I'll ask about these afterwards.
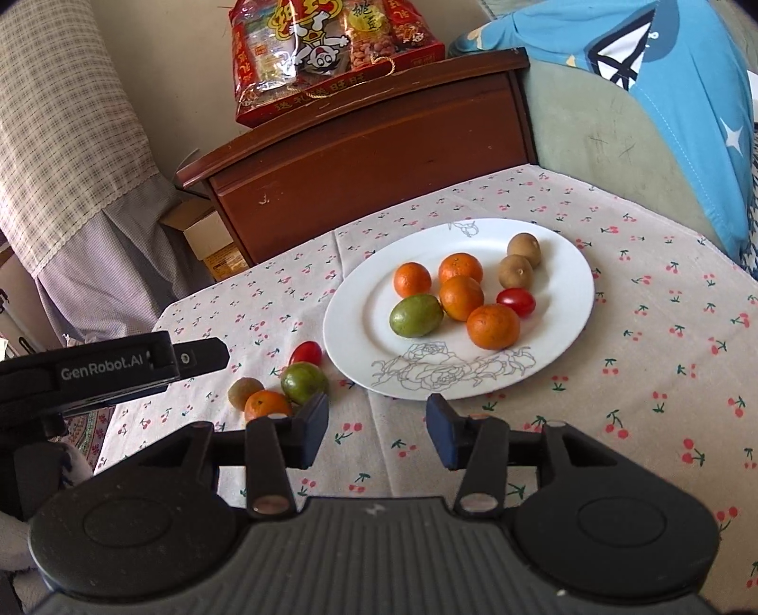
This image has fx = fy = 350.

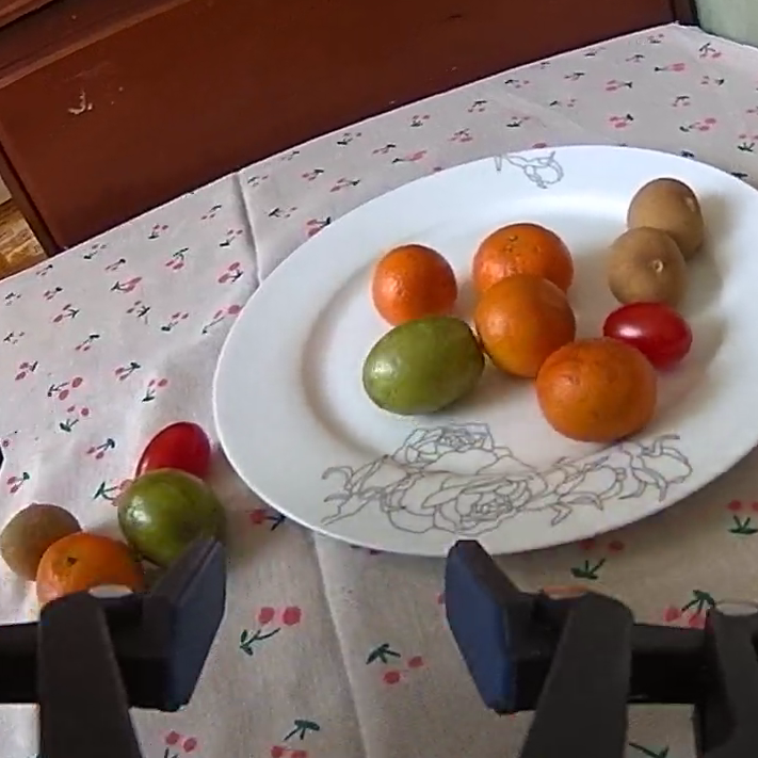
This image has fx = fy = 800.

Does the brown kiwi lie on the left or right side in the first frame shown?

right

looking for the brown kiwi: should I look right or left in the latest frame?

right

